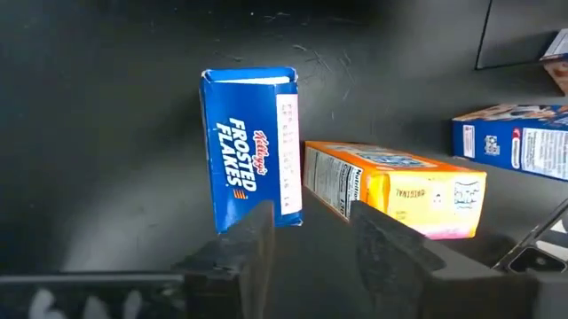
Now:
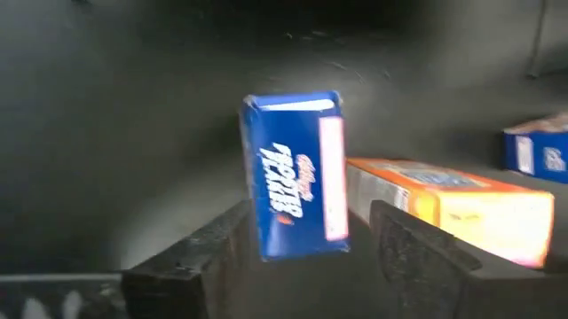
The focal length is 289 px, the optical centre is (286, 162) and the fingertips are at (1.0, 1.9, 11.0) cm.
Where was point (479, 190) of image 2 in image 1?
[426, 169]
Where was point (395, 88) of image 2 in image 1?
[356, 74]
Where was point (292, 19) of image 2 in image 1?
out of view
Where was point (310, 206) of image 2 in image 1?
[263, 180]
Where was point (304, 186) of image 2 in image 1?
[259, 160]
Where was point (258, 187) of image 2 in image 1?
[214, 162]
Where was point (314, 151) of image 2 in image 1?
[270, 127]
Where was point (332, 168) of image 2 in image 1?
[288, 144]
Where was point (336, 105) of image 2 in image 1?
[292, 81]
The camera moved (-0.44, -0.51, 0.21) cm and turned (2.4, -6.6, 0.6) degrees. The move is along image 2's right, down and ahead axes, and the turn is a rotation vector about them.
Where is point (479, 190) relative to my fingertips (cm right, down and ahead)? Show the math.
Match in image 1: (426, 169)
Lens distortion: small, but the shift is too small to rely on once the turn is undone
Estimated depth ≈ 14.8 cm
Right of the camera = (x - centre x) × depth / focal length = (479 - 286) × 14.8 / 289 = 9.9 cm
Down from the camera = (y - centre y) × depth / focal length = (190 - 162) × 14.8 / 289 = 1.4 cm
From the fingertips = (right, down, depth) - fingertips = (9.9, 1.4, 14.8) - (1.0, 1.9, 11.0) = (8.9, -0.5, 3.8) cm
Is that point where the fingertips would close? no
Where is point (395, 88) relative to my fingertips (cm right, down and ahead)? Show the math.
Match in image 1: (356, 74)
Lens distortion: small
Corrected for the turn = (356, 74) rotated by (-2.4, 6.6, -0.6) degrees = (390, 83)
Disparity in x = 390 - 395 = -5 px, too small to triangulate
Estimated depth ≈ 25.4 cm
Right of the camera = (x - centre x) × depth / focal length = (395 - 286) × 25.4 / 289 = 9.6 cm
Down from the camera = (y - centre y) × depth / focal length = (88 - 162) × 25.4 / 289 = -6.5 cm
From the fingertips = (right, down, depth) - fingertips = (9.6, -6.5, 25.4) - (1.0, 1.9, 11.0) = (8.6, -8.4, 14.4) cm
Is that point where the fingertips would close? no
